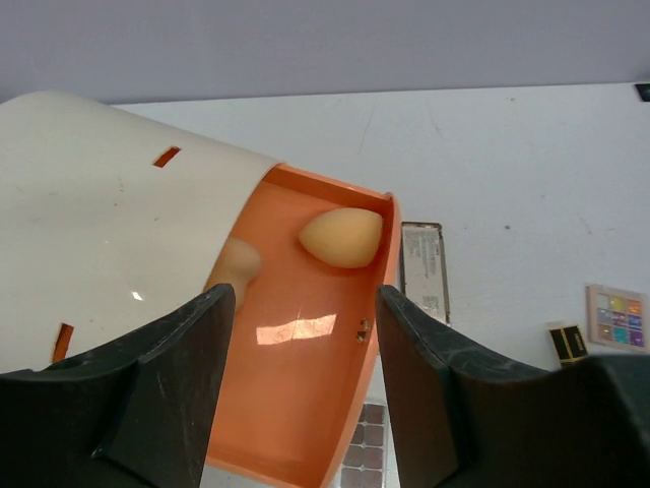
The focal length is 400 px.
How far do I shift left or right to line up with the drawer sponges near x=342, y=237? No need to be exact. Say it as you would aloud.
Two centimetres right

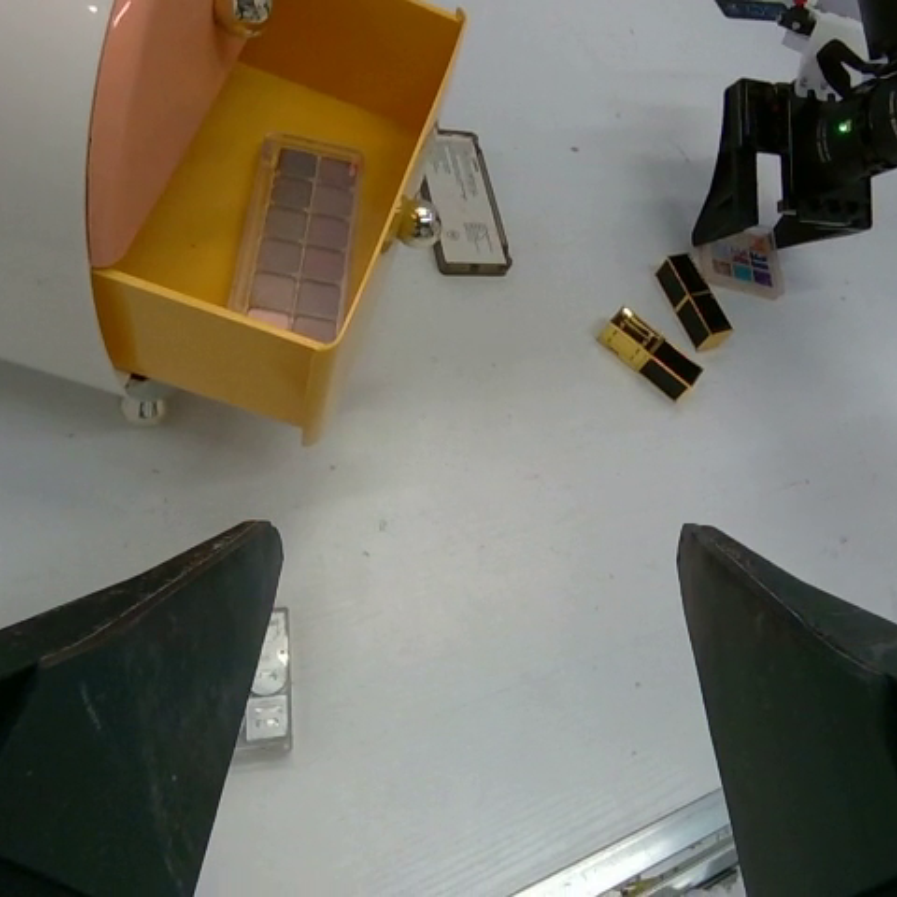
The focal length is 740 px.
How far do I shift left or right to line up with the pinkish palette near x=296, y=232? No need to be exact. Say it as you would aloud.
Ten centimetres left

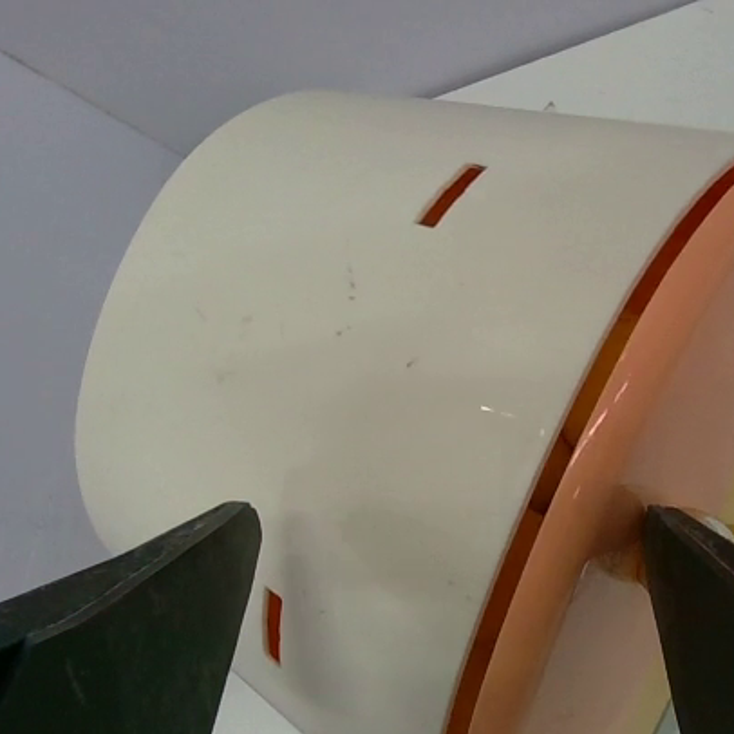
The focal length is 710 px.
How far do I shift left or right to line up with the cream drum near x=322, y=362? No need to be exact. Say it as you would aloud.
Three centimetres left

